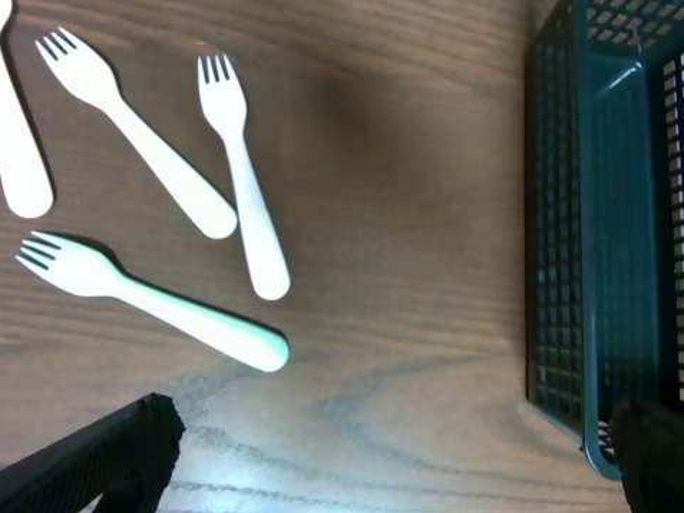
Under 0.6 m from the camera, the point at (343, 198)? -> yep
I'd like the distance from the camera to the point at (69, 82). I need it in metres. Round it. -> 0.29 m, roughly.
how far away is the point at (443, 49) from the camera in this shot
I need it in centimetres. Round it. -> It's roughly 32 cm from the lens.
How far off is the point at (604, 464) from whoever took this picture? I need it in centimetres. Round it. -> It's about 21 cm away.
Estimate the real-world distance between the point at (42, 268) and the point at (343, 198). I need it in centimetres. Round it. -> roughly 17 cm
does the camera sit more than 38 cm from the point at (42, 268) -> nope
